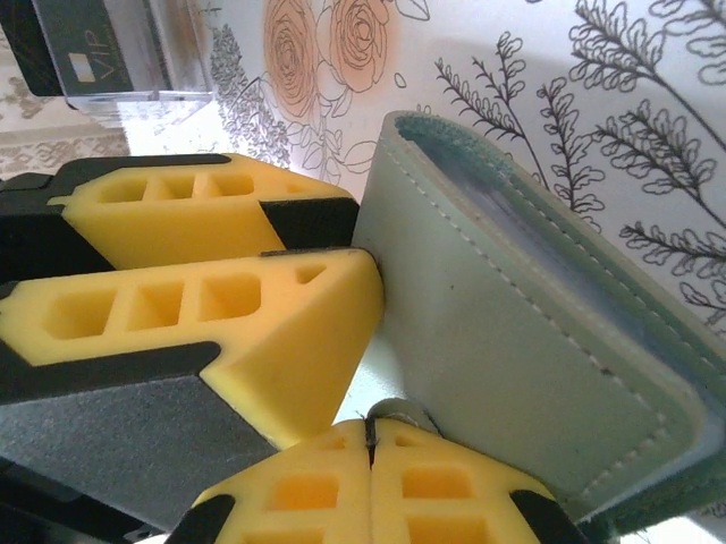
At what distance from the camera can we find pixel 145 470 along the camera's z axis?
2.82 inches

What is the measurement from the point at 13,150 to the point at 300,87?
595mm

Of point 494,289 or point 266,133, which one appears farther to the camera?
point 266,133

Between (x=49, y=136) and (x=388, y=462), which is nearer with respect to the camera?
(x=388, y=462)

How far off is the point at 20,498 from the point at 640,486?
0.331ft

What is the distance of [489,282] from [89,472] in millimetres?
68

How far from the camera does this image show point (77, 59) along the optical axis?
18.0cm

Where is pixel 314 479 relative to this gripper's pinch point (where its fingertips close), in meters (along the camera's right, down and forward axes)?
(-0.009, -0.003, -0.023)

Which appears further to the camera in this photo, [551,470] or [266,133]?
[266,133]

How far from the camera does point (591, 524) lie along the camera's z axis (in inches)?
2.50

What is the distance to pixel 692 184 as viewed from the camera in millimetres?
61

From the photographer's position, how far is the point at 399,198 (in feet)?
0.256

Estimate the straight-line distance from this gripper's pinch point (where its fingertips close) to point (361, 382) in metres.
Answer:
0.019

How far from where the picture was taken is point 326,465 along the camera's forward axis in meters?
0.070

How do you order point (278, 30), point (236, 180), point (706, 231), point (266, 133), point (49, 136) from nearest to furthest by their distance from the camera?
point (706, 231), point (236, 180), point (278, 30), point (266, 133), point (49, 136)

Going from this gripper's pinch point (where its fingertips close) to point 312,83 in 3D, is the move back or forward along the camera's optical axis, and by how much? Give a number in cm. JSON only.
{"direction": "forward", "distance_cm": 4.4}

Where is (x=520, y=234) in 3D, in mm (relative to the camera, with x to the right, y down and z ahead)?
(26, -6, 75)

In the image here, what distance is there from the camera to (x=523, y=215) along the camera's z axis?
78 millimetres

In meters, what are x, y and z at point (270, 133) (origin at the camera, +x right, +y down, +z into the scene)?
(-0.038, -0.055, 0.176)

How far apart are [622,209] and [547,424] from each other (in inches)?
1.41

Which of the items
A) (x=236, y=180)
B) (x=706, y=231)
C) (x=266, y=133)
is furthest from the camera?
(x=266, y=133)

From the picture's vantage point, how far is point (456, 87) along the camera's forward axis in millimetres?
90

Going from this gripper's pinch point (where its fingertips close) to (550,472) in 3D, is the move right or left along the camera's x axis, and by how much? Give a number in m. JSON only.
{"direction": "right", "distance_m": 0.025}

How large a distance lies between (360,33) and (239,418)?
9.5 cm

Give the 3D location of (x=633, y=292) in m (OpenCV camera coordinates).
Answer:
(0.040, 0.003, 0.066)

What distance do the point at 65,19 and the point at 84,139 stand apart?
49.6cm

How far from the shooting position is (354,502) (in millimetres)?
60
